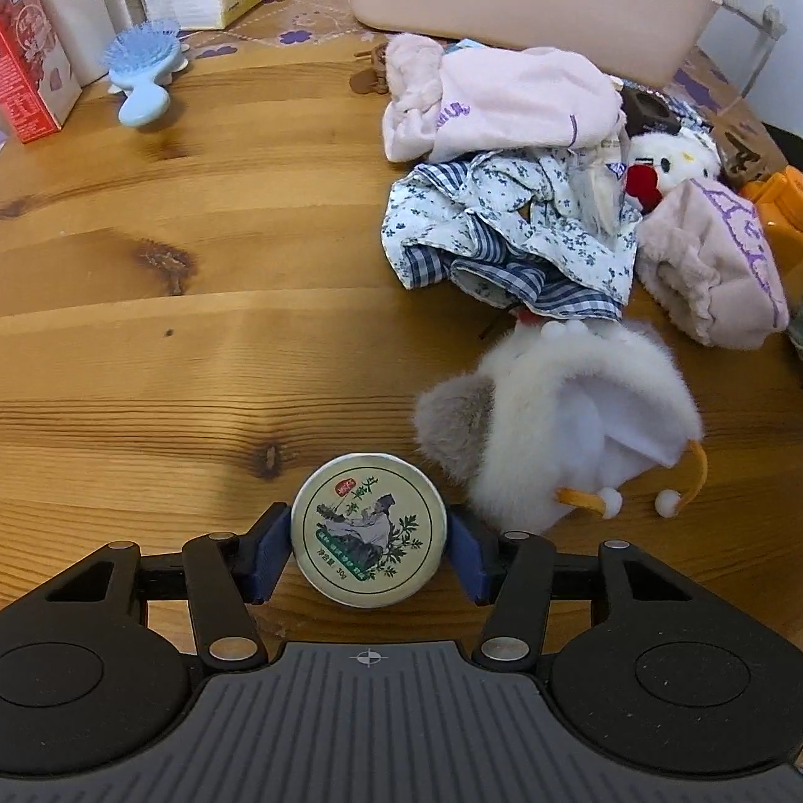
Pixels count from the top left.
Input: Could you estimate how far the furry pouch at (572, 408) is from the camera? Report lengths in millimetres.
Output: 155 mm
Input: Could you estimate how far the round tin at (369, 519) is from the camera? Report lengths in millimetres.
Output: 129 mm
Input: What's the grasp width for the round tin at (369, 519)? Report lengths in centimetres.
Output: 4.4 cm
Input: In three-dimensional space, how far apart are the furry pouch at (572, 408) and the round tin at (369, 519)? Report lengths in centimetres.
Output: 8.4 cm
